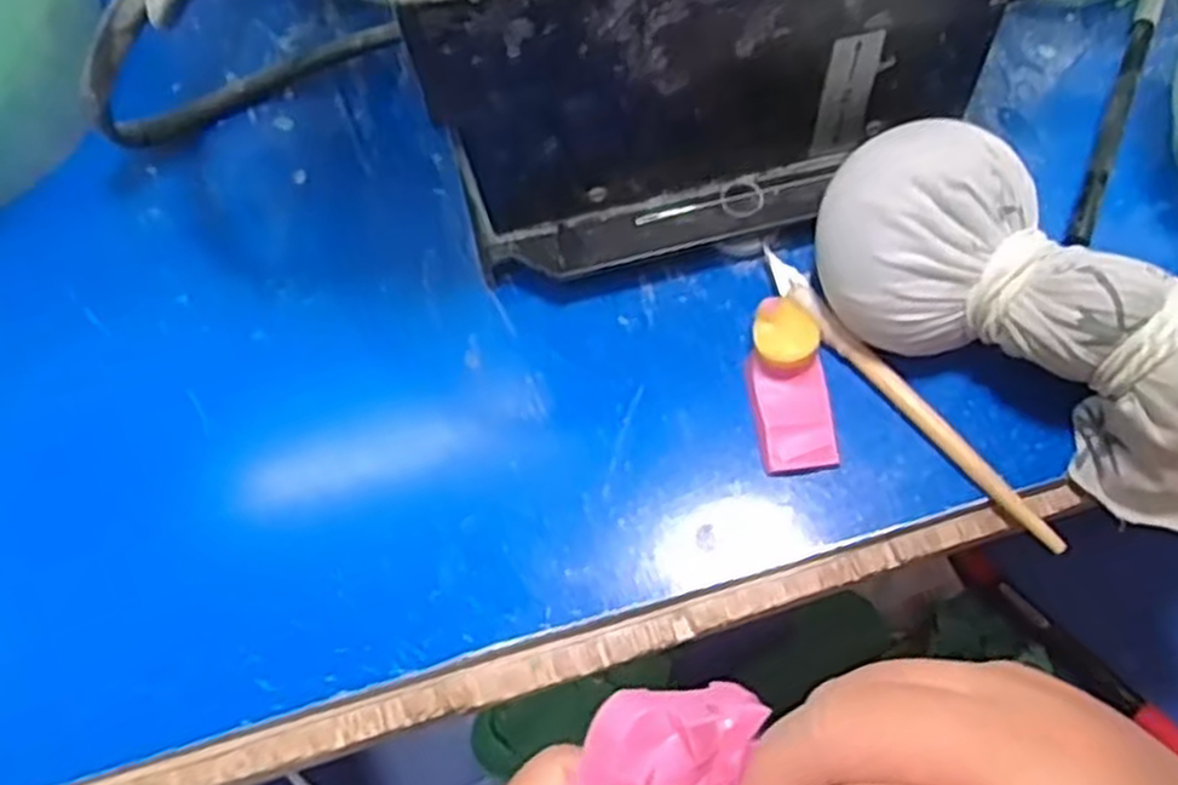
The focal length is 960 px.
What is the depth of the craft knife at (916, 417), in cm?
27.4
